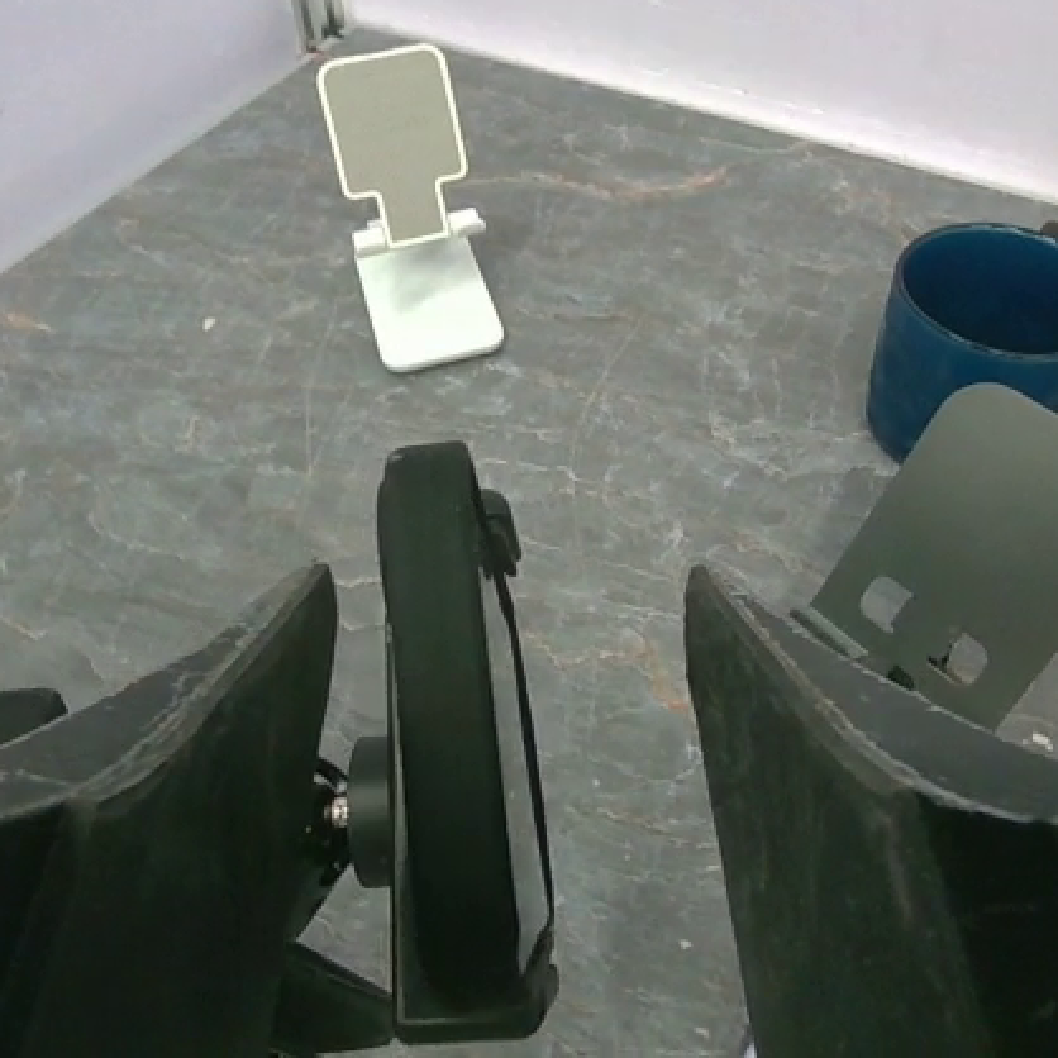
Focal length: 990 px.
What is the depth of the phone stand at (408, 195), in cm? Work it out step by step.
Physical size ~ 15.6 cm
Edge pixels: (379, 55), (444, 362)
Size in pixels = sqrt((444 - 379)**2 + (362 - 55)**2) = 314 px
Distance from the camera = focal length * physical size / size in pixels = 990 * 15.6 / 314 = 49.2 cm
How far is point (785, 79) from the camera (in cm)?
65.6
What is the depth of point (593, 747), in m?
0.38
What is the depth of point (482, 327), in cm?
52.6
